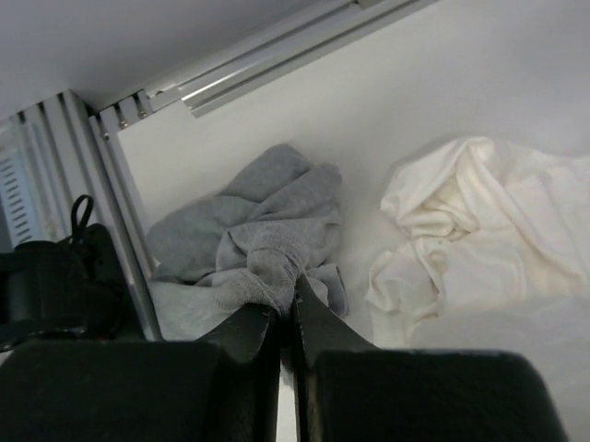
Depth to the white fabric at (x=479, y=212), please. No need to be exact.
Approximately 33 centimeters.
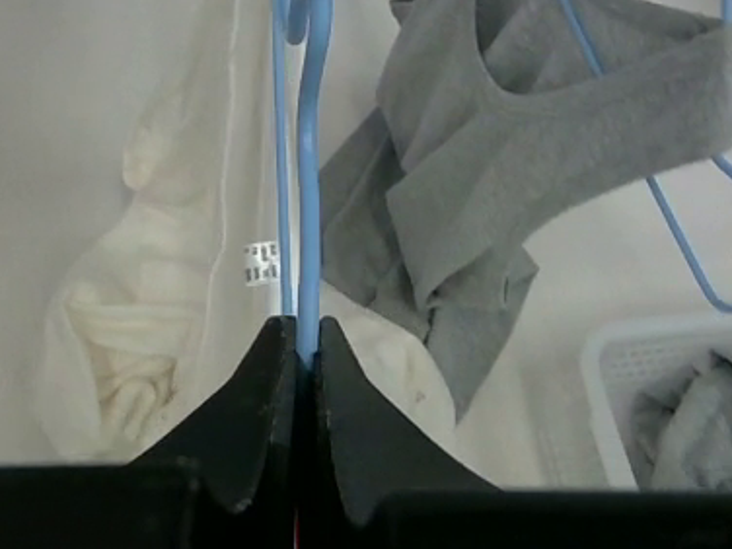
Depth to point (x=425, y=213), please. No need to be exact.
Approximately 54 centimeters.
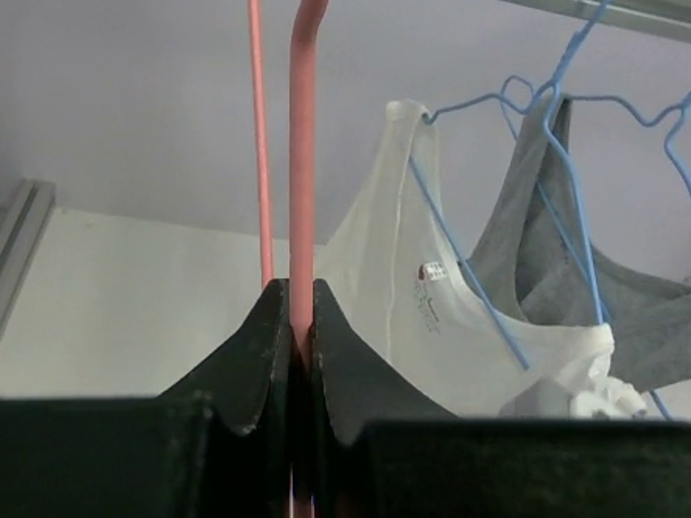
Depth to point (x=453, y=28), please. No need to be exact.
Approximately 67 centimeters.
